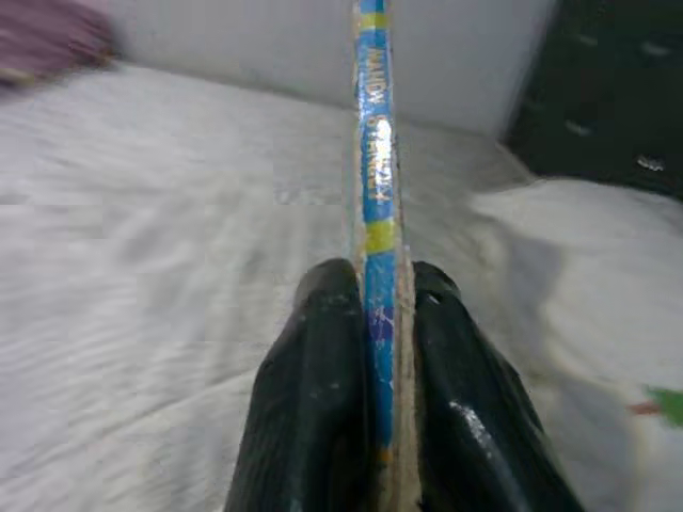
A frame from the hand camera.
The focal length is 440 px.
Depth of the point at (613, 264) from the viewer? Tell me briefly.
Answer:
Close to 16.7 inches.
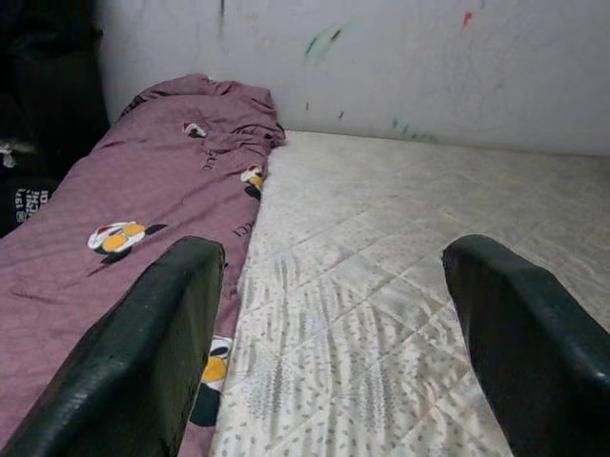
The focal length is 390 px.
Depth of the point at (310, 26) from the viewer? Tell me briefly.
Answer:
Close to 43.9 inches.
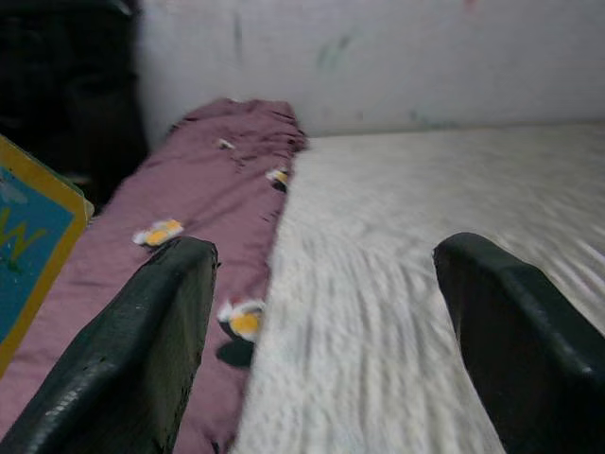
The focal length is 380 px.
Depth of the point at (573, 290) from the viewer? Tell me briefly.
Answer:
Close to 21.5 inches.
